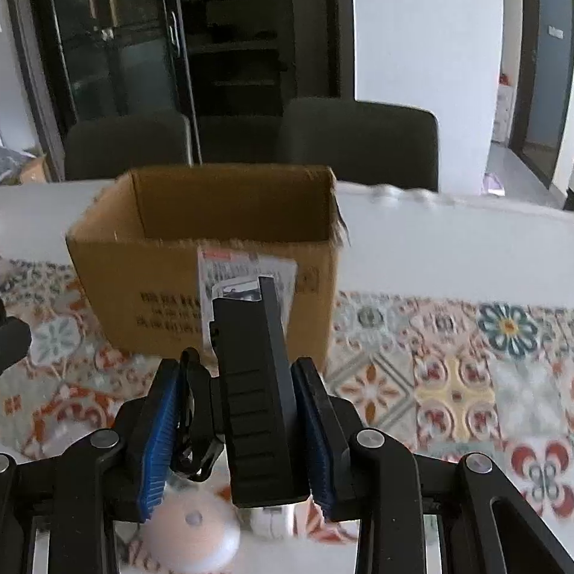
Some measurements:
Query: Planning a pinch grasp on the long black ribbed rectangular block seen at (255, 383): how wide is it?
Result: 0.8 inches
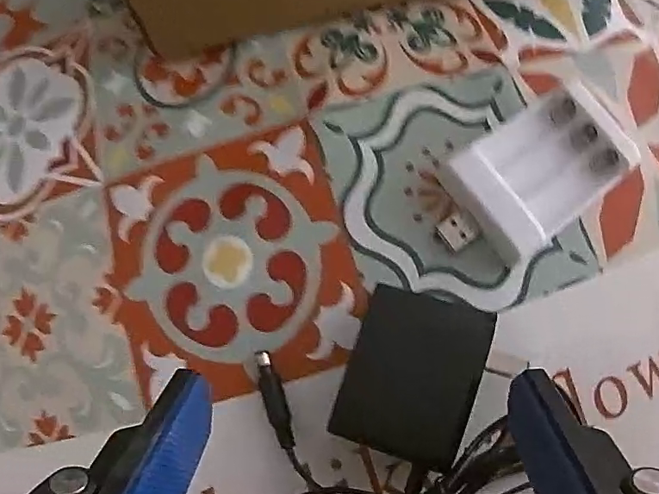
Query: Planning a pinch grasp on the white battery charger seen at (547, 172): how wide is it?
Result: 1.9 inches
